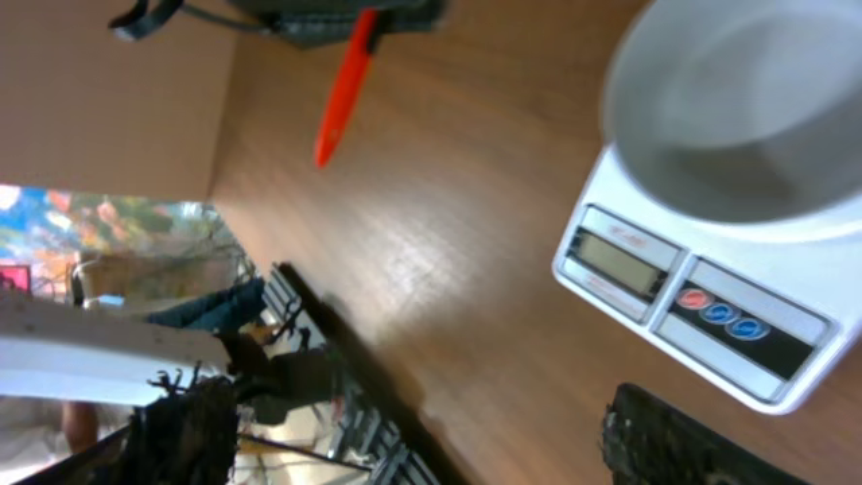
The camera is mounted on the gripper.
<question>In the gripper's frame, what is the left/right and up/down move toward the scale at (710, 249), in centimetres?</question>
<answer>The gripper should go 15.7 cm right and 3.4 cm down.</answer>
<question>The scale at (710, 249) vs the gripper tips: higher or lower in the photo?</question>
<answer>In the photo, the scale at (710, 249) appears higher than the gripper tips.</answer>
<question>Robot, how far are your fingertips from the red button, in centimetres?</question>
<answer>I estimate 21.9 cm.</answer>
